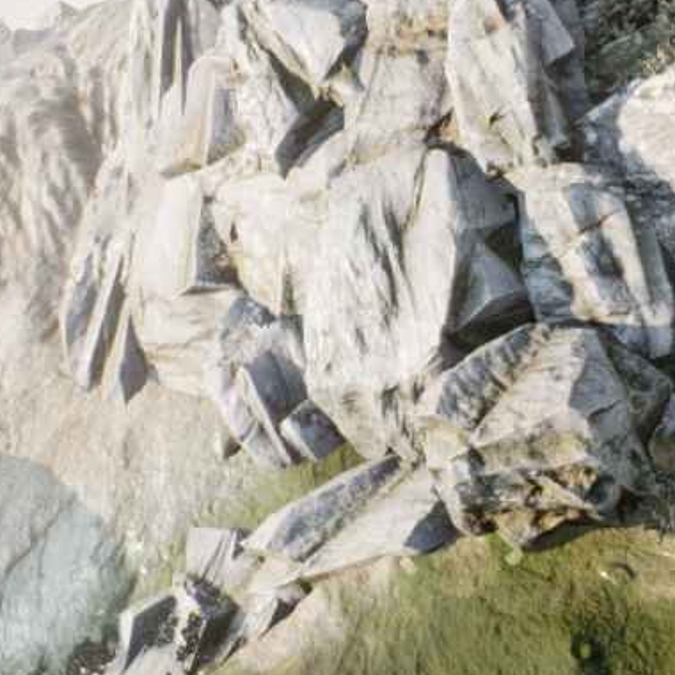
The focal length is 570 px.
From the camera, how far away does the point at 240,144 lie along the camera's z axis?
57.4ft

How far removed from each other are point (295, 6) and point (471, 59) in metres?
6.32

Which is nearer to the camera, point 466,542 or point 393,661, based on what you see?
point 393,661

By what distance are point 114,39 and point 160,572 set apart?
34.5 m

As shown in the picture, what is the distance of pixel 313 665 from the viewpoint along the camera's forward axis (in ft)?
33.1

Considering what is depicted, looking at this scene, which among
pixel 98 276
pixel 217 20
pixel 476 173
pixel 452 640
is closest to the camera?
pixel 452 640

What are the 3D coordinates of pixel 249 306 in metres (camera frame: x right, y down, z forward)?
(-2.54, -0.99, 16.51)

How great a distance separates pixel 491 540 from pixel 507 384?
8.76 ft

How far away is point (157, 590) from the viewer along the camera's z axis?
14346 mm

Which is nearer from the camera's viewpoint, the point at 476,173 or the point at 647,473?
the point at 647,473

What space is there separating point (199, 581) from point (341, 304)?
23.5ft

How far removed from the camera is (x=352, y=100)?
13866 millimetres

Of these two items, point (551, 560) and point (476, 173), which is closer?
point (551, 560)

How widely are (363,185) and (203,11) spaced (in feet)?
35.9

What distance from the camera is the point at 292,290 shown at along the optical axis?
15711 millimetres

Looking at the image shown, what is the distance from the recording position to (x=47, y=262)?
26679 millimetres

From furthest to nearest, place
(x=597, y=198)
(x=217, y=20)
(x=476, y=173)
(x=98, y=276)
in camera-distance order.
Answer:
(x=98, y=276), (x=217, y=20), (x=476, y=173), (x=597, y=198)

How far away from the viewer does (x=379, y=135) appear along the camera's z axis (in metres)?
13.4

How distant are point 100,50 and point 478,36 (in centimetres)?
3475

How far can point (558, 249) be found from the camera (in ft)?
34.1

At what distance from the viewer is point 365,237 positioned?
41.3 ft

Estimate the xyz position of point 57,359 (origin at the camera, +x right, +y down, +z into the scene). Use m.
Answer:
(-11.10, 0.76, 22.89)

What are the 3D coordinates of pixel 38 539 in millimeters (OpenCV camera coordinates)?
(-8947, 5920, 17771)
